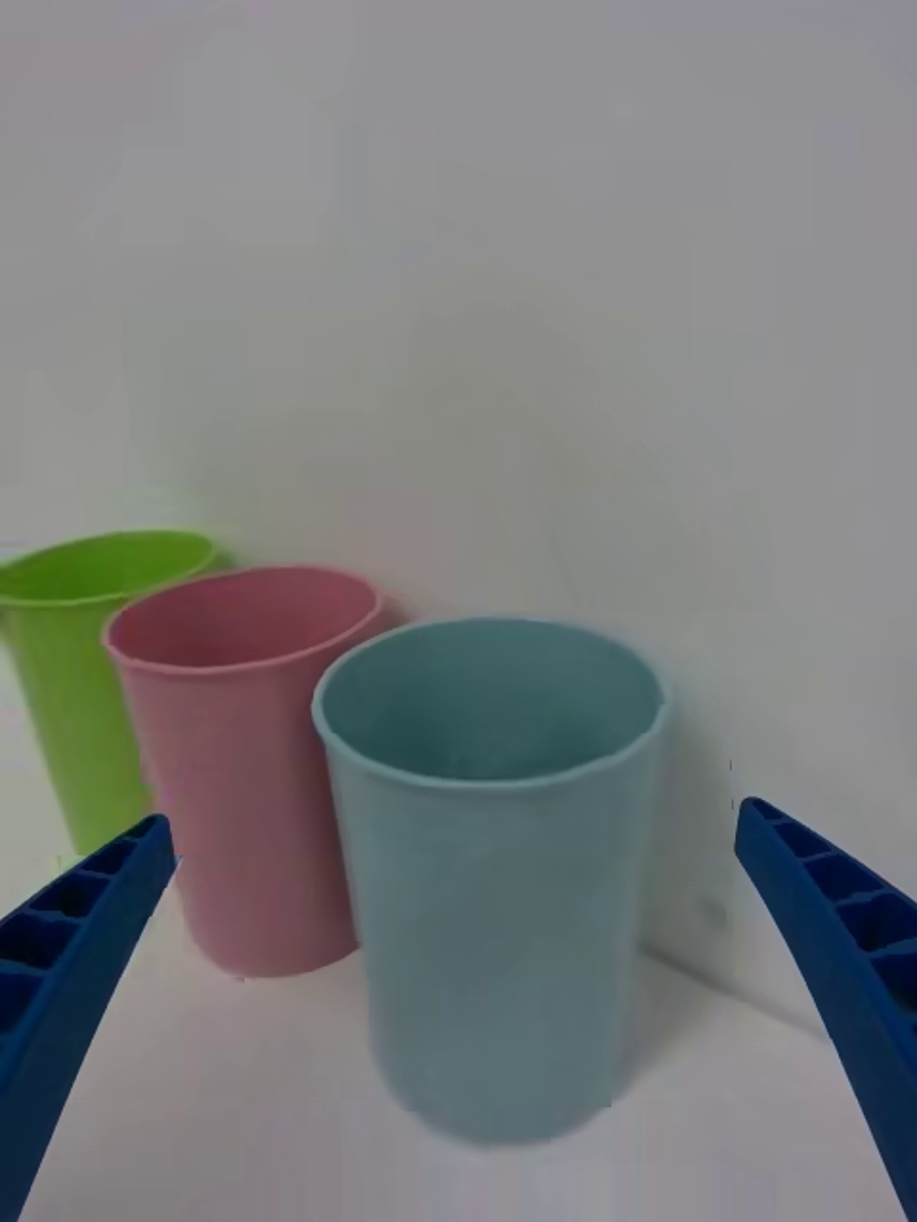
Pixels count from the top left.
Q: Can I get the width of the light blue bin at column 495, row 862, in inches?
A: around 5.6 inches
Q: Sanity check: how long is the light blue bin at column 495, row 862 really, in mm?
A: around 266 millimetres
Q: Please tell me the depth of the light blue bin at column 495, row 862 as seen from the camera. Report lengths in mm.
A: around 297 millimetres
